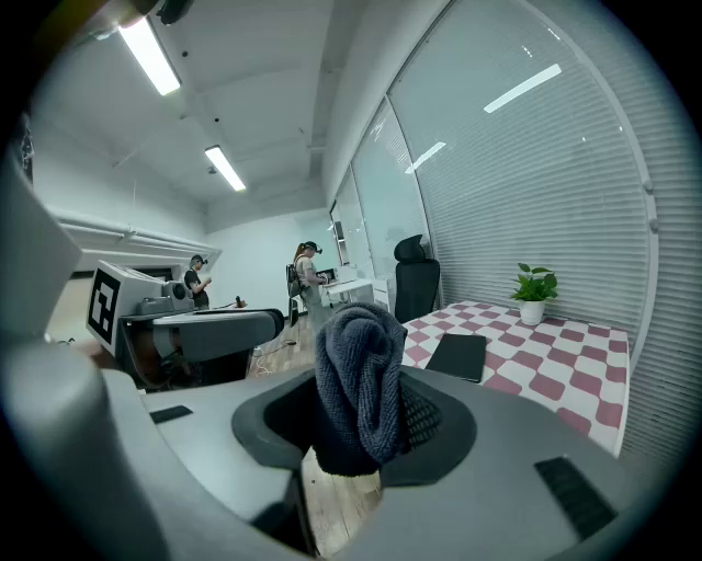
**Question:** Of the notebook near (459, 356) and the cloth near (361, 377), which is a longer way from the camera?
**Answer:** The notebook.

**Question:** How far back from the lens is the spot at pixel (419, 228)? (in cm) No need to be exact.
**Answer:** Around 113 centimeters.

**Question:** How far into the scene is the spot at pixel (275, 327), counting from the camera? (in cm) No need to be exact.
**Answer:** Roughly 13 centimeters from the viewpoint.

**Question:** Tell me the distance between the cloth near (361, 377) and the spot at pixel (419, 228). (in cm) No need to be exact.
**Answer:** Best guess: 123 centimeters.

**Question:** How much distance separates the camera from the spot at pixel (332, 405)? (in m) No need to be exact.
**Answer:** The depth is 0.08 meters.

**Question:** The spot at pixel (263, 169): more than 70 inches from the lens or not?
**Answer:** yes

